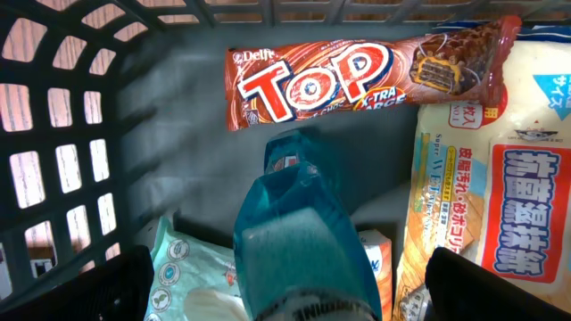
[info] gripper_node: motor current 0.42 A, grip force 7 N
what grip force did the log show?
7 N

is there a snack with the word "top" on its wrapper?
yes, there's one near the top of the photo.

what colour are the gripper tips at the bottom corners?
black

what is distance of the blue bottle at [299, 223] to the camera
7.3cm

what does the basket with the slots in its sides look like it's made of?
black plastic

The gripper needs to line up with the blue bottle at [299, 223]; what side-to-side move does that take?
0.4cm right

